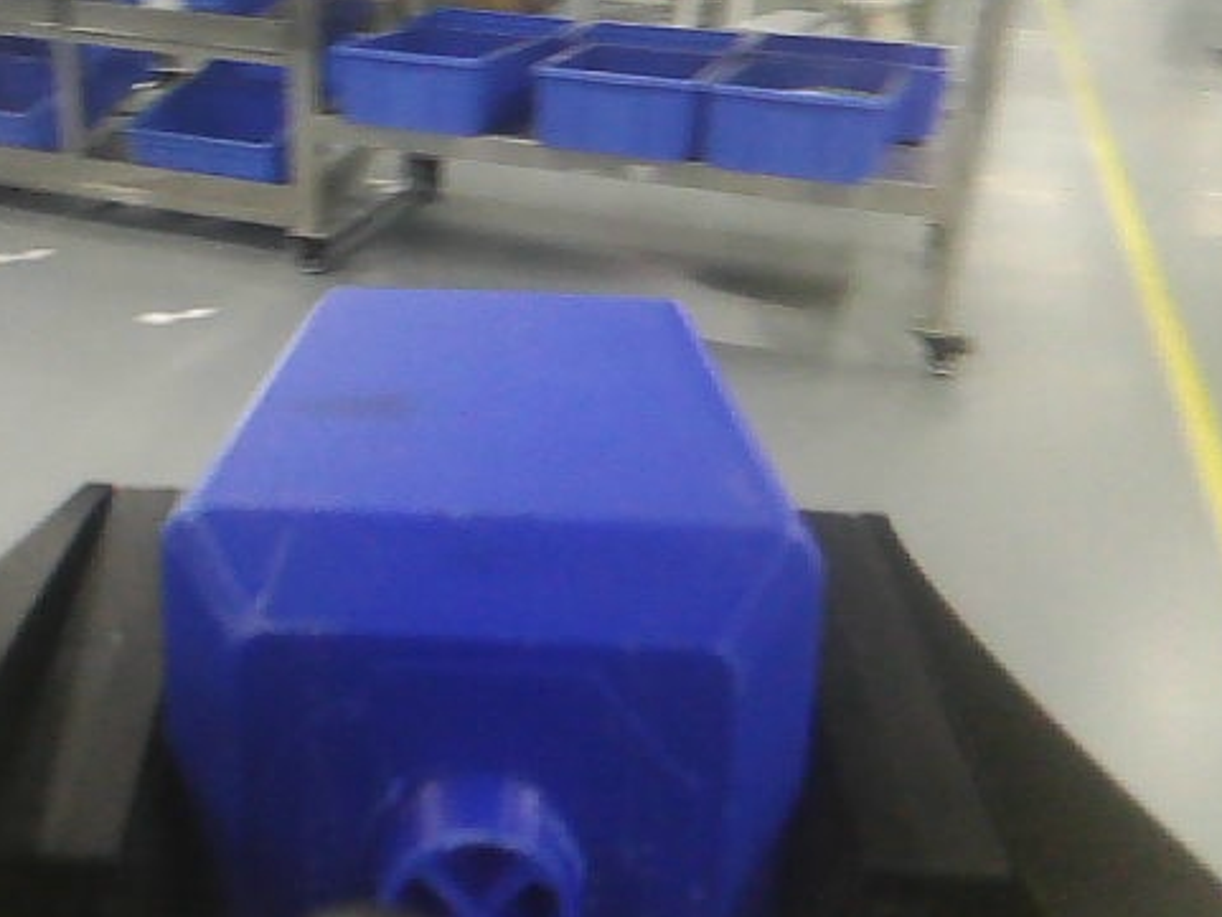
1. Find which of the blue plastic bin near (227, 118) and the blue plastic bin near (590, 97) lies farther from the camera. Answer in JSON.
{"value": "blue plastic bin near (227, 118)"}
